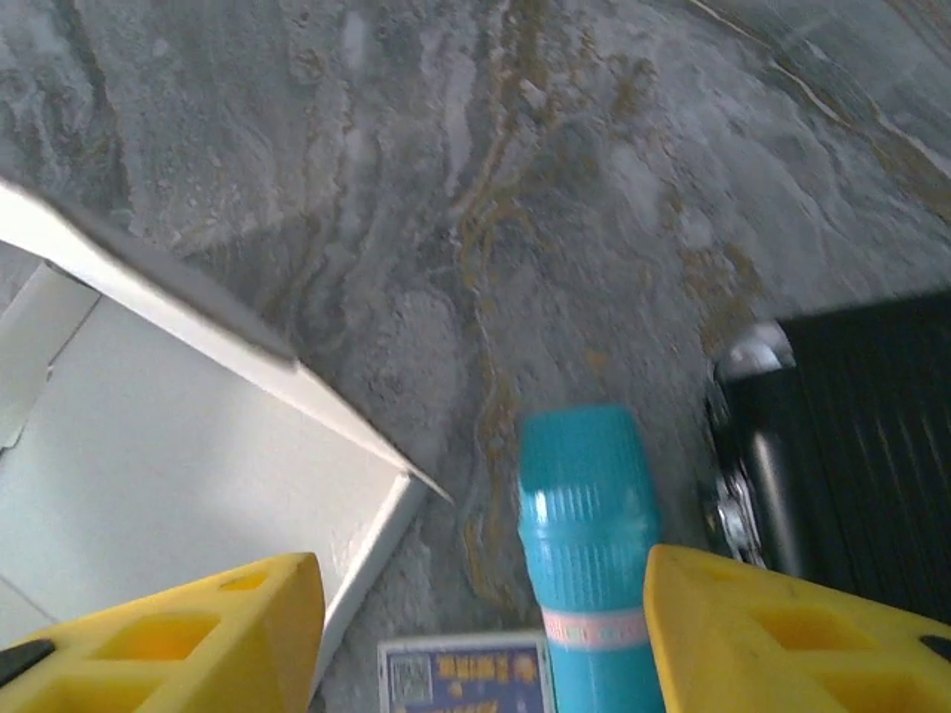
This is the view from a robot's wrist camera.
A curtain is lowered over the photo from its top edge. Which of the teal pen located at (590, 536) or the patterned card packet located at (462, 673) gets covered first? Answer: the teal pen
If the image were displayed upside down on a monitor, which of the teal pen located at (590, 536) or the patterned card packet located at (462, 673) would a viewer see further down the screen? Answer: the teal pen
